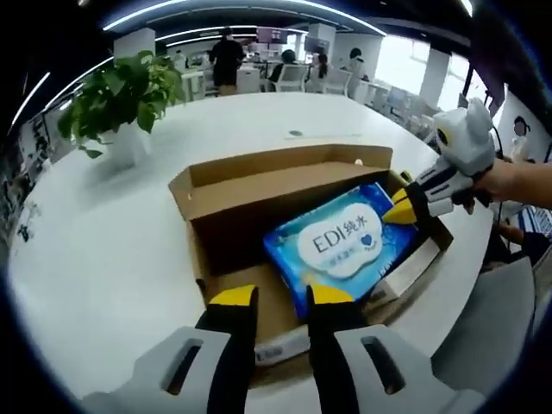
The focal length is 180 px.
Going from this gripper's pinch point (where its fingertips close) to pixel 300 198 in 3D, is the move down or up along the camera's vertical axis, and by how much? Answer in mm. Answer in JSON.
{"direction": "up", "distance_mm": 58}

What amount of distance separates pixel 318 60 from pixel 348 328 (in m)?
3.46

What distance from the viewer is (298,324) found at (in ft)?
0.57

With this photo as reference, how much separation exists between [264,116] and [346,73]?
2.87m

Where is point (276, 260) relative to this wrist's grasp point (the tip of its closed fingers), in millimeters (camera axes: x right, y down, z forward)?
(-4, 6, 58)

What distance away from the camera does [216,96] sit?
2.36m

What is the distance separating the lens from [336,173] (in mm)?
253

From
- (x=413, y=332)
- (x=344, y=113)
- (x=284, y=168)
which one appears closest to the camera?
(x=413, y=332)

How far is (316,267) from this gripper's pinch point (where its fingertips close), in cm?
6.6

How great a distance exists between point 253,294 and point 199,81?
323.5 centimetres

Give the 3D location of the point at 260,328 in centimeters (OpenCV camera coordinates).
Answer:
(-2.5, 13.6, 16.8)

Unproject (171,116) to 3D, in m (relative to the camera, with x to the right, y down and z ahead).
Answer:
(-0.487, -0.390, 0.614)

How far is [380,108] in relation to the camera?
375.8 cm

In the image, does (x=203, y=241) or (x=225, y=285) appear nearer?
(x=203, y=241)

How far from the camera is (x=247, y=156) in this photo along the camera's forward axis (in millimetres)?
311

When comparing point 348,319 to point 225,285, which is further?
point 225,285

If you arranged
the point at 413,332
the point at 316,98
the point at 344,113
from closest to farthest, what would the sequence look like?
the point at 413,332
the point at 344,113
the point at 316,98

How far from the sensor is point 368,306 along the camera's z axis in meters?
0.18

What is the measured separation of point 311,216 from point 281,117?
1.656 ft

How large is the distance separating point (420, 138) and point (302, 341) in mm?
2787

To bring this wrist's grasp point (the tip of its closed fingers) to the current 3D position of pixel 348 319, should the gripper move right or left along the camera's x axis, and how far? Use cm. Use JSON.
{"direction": "right", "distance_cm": 3.3}

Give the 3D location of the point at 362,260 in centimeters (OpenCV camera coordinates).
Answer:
(8.8, 6.1, 18.1)

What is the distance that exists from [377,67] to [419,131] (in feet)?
11.64

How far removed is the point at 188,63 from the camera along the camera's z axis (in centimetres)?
356.5

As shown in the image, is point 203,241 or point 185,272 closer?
point 203,241

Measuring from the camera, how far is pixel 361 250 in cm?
18.7

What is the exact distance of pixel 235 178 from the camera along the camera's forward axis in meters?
0.31
